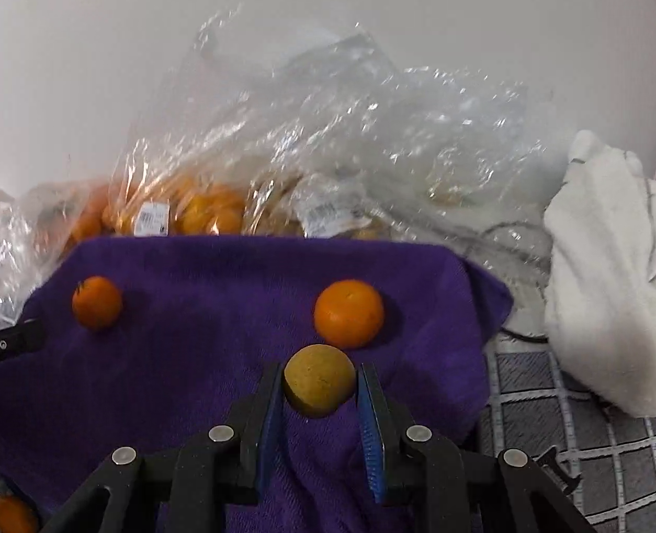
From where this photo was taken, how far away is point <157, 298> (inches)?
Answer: 8.8
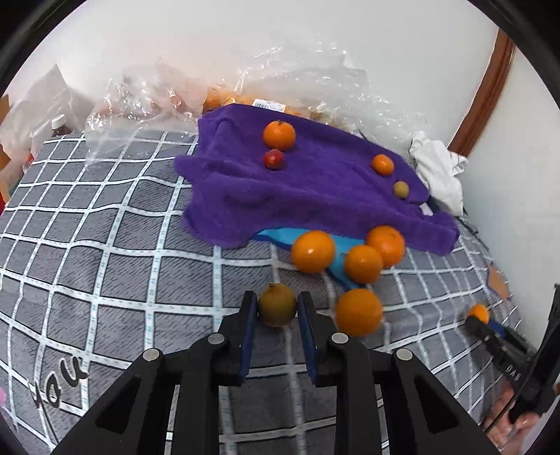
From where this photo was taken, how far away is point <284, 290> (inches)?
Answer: 4.7
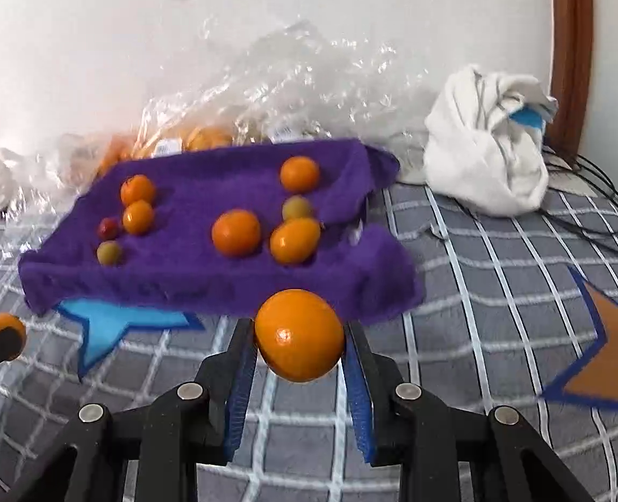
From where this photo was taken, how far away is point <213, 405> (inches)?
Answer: 2.9
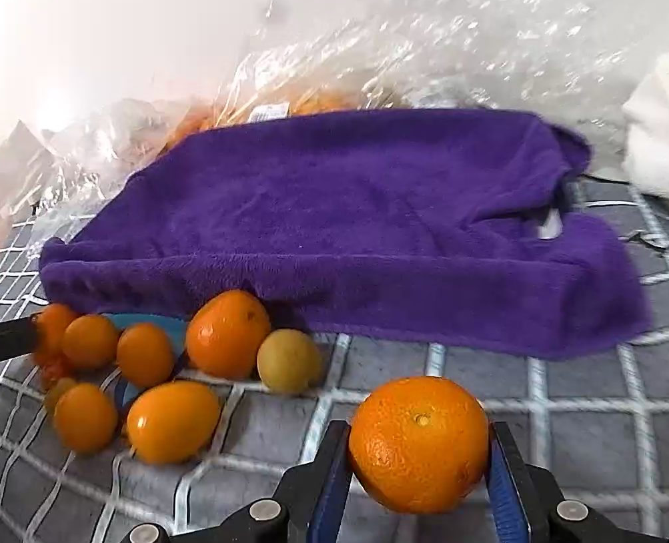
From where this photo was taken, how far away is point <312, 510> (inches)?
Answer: 2.9
